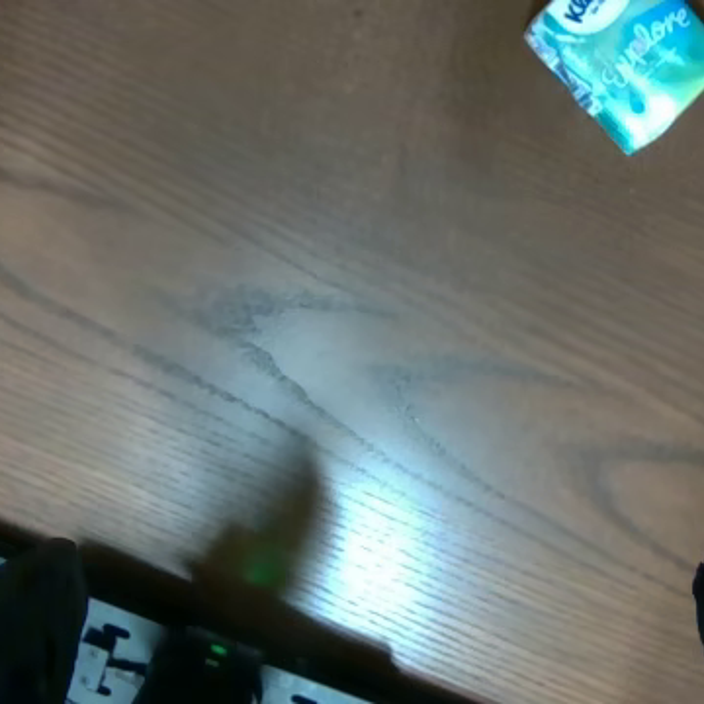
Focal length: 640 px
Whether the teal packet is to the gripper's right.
yes
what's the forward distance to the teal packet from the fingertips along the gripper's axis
Close to 226 millimetres.
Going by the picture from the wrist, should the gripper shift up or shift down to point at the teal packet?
Camera frame says up.
